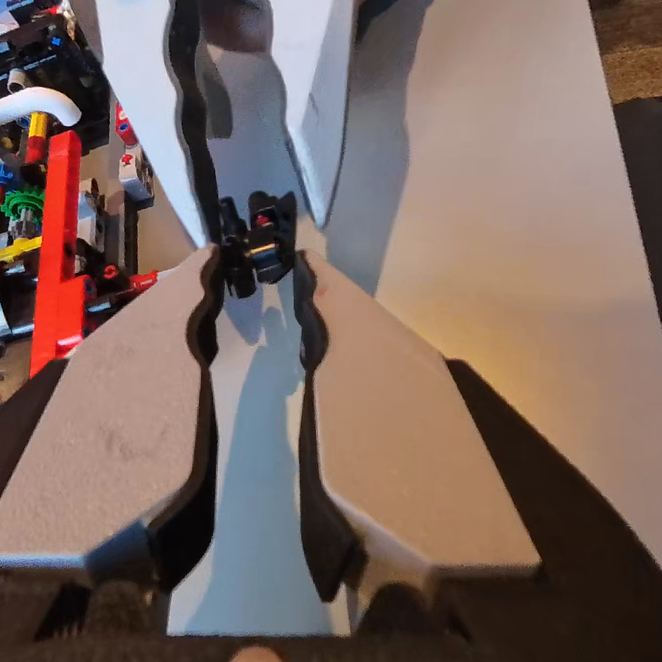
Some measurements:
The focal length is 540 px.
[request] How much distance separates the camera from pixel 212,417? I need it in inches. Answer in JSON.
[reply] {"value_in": 3.3}
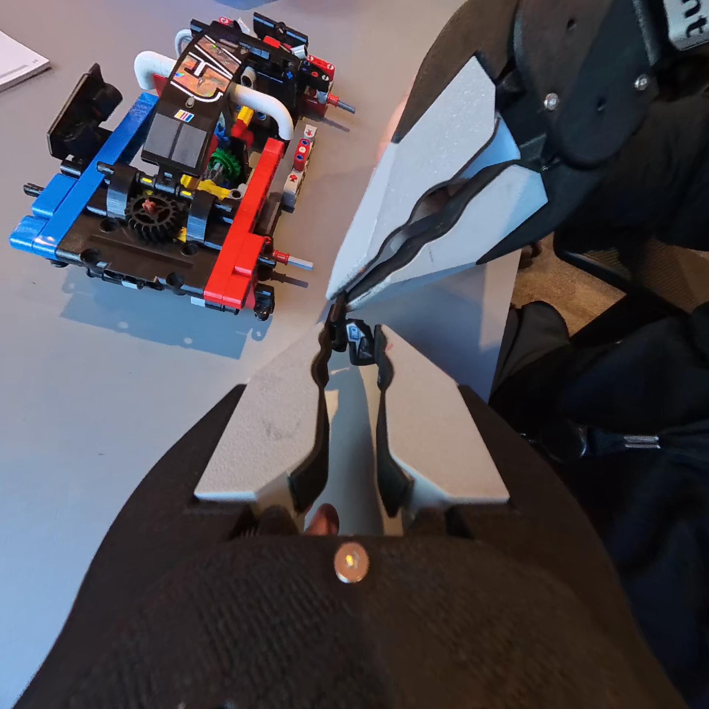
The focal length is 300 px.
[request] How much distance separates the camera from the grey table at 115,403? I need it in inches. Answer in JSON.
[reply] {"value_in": 5.8}
